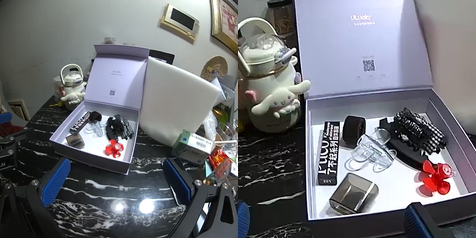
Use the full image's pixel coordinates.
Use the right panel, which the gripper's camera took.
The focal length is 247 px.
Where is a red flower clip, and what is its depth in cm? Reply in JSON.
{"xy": [436, 178], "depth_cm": 30.8}
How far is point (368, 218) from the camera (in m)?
0.242
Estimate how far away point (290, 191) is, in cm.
34.0
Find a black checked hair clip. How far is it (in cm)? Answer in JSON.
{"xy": [414, 131], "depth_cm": 35.0}
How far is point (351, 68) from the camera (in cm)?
39.6
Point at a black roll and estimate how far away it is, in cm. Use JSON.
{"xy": [354, 129], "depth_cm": 36.3}
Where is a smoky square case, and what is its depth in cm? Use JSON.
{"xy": [352, 194], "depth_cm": 28.5}
